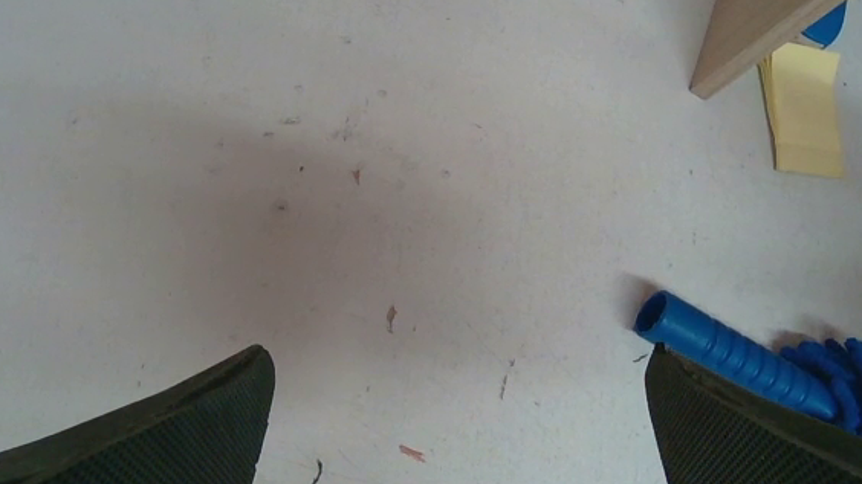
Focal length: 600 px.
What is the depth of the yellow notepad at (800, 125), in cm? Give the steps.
Real span ≈ 7.4 cm
Edge pixels: (797, 44), (803, 172)
Apparent span = √((803 - 797)² + (172 - 44)²) = 128 px
Depth = focal length × real span / apparent span = 600 × 7.4 / 128 = 34.7 cm
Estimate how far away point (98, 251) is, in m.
0.218
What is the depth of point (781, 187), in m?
0.333
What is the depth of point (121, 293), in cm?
21.8
